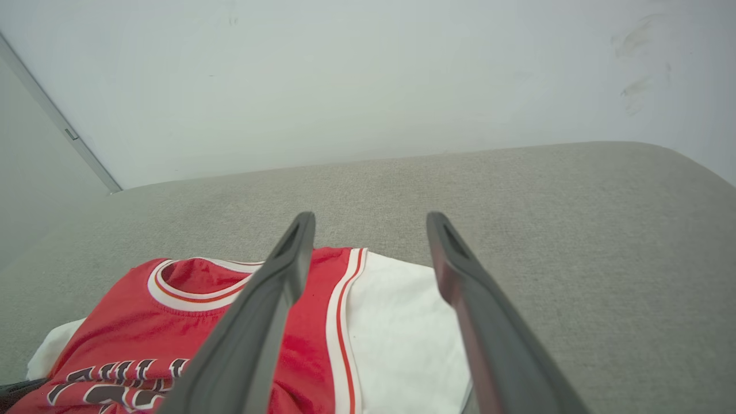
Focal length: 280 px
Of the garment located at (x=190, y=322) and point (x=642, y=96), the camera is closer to the garment located at (x=190, y=322).
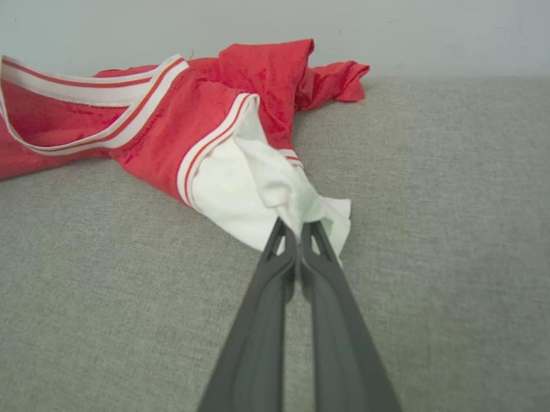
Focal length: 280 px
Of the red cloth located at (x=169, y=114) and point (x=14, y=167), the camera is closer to the red cloth located at (x=169, y=114).
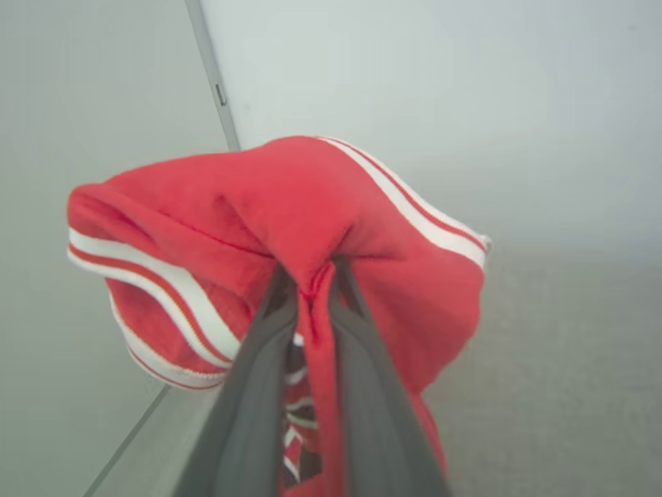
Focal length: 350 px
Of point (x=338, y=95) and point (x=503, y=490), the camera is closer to point (x=503, y=490).
